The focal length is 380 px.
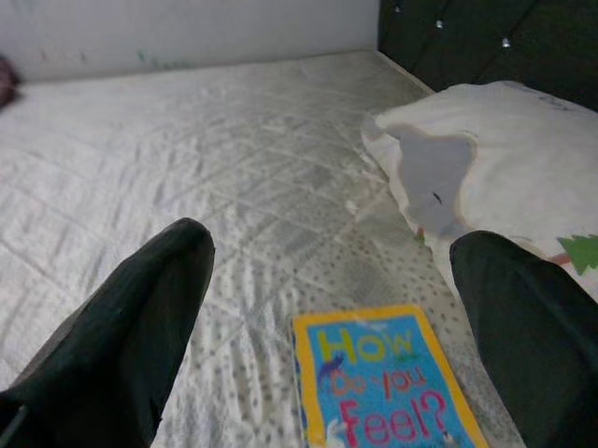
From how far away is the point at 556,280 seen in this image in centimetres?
7.3

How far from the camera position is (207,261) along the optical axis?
9.9 cm

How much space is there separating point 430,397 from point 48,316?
477mm

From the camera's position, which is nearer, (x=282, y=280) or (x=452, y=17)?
(x=282, y=280)

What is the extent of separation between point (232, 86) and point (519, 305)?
47.90 inches

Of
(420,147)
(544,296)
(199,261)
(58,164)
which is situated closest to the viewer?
(544,296)

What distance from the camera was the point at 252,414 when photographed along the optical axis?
384 millimetres

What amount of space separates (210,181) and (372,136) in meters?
0.322

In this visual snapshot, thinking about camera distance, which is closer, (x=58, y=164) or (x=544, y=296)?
(x=544, y=296)

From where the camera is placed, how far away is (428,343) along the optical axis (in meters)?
0.438

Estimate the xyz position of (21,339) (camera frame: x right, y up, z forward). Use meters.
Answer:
(-0.345, -0.146, 0.470)

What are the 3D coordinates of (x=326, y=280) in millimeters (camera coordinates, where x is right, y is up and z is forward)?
(37, -82, 527)

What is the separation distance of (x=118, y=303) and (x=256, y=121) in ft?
3.069

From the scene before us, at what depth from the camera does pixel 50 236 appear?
62.6 cm

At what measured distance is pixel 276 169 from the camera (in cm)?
77.0

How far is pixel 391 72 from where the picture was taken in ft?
3.933

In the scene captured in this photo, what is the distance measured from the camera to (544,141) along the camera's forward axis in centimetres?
45.6

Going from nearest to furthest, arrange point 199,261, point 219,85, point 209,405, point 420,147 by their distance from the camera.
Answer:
1. point 199,261
2. point 209,405
3. point 420,147
4. point 219,85

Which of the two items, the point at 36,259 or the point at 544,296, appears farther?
the point at 36,259

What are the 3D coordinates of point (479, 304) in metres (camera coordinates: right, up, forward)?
(0.044, -0.020, 0.092)

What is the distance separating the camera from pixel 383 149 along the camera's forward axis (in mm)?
667

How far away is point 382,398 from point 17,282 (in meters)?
0.527

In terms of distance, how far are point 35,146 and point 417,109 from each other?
872 mm
